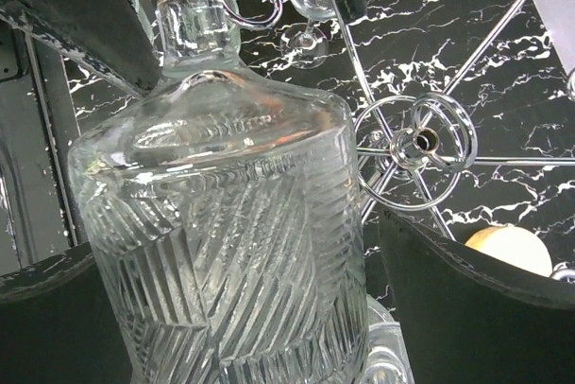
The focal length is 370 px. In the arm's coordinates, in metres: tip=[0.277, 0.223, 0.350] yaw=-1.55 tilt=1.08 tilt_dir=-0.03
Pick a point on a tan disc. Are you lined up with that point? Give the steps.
Tan disc: at (515, 246)
Spot straight below the gripper: (272, 218)
Offset right in the image ≈ 0.332 m
Offset up in the image ≈ -0.011 m
Image right, in the arm's axes = (cos(yaw), sin(yaw)) = (cos(-1.55), sin(-1.55)) = (0.021, -1.000)
Image up, in the arm's axes = (-sin(yaw), cos(yaw)) = (1.000, 0.021)
Move = offset right * image right + offset up * image up = 0.332 * (0.021, -1.000) + (-0.011) * (1.000, 0.021) = (-0.004, -0.332) m
Goal = tip + move = (0.277, 0.223) + (-0.004, -0.332) = (0.273, -0.109) m
Length of the move = sqrt((-0.004)^2 + (-0.332)^2) = 0.332 m
Lined up (within 0.02 m)? 0.332 >= 0.02, so no
